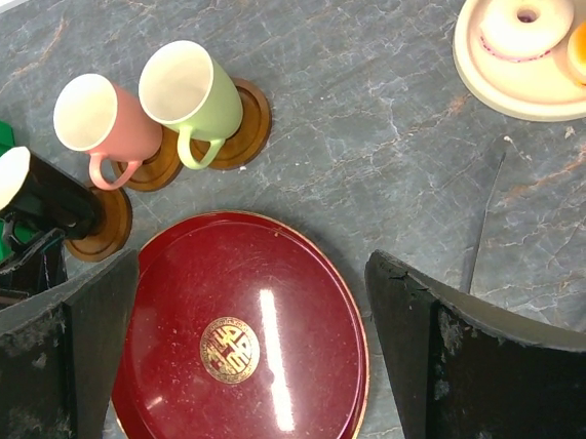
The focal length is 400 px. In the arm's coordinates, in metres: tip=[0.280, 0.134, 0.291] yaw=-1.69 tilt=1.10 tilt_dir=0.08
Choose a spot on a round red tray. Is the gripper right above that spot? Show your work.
Round red tray: pixel (247, 324)
Going straight down, the gripper lands at: (354, 273)
Offset right in the picture ≈ -0.116 m
Offset up in the picture ≈ -0.052 m
Picture right, in the arm's axes = (cos(yaw), sin(yaw)) = (cos(-1.69), sin(-1.69)) = (-0.119, -0.993)
Picture up, in the arm's axes = (-sin(yaw), cos(yaw)) = (0.993, -0.119)
Move = offset right * picture right + offset up * picture up = -0.116 * (-0.119, -0.993) + (-0.052) * (0.993, -0.119) = (-0.038, 0.121) m
Target = tip + move = (0.280, 0.134) + (-0.038, 0.121) = (0.242, 0.255) m
Length of the move = sqrt((-0.038)^2 + 0.121^2) = 0.127 m
Lined up (within 0.02 m)? 0.127 >= 0.02, so no
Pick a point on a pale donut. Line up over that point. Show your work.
Pale donut: pixel (524, 22)
Going straight down, the gripper lands at: (354, 273)
Offset right in the picture ≈ 0.166 m
Offset up in the picture ≈ 0.216 m
Picture right, in the arm's axes = (cos(yaw), sin(yaw)) = (cos(-1.69), sin(-1.69)) = (-0.119, -0.993)
Picture up, in the arm's axes = (-sin(yaw), cos(yaw)) = (0.993, -0.119)
Move = offset right * picture right + offset up * picture up = 0.166 * (-0.119, -0.993) + 0.216 * (0.993, -0.119) = (0.195, -0.191) m
Target = tip + move = (0.280, 0.134) + (0.195, -0.191) = (0.475, -0.057) m
Length of the move = sqrt(0.195^2 + (-0.191)^2) = 0.273 m
Lined up before the move (within 0.02 m)? 0.273 >= 0.02, so no
